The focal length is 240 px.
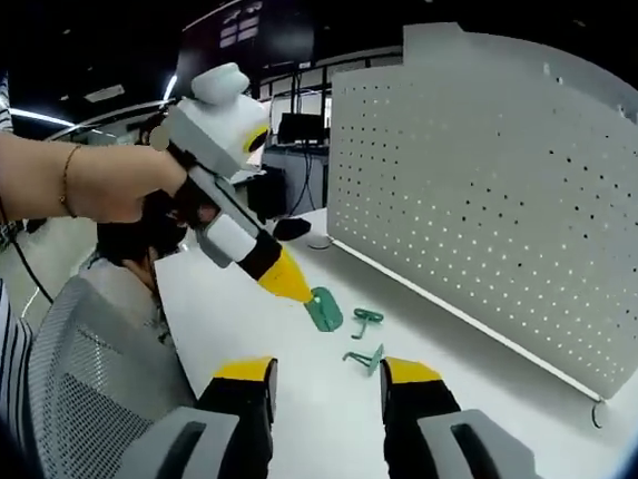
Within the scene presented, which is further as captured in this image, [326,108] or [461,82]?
[326,108]

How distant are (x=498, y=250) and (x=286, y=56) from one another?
0.634 m

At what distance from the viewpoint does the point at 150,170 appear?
0.126 meters

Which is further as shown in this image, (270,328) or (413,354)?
(270,328)

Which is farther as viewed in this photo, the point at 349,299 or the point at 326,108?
the point at 326,108

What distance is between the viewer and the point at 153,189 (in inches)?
5.41

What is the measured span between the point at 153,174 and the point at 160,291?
1.083 ft

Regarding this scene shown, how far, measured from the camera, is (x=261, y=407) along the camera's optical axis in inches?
2.47

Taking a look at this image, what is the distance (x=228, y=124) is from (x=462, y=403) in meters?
0.358

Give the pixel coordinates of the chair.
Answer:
[82,388]

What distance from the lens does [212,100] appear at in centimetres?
12.9

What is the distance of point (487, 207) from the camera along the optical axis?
0.253m

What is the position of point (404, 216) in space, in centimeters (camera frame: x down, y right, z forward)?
(-3.8, 14.1, 36.9)

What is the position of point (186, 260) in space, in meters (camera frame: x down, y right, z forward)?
(0.043, -0.293, 0.461)

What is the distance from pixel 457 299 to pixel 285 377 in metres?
0.281

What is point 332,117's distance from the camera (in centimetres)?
43.1

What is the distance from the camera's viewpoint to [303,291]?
6.75 inches

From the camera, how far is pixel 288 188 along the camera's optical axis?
8.726ft
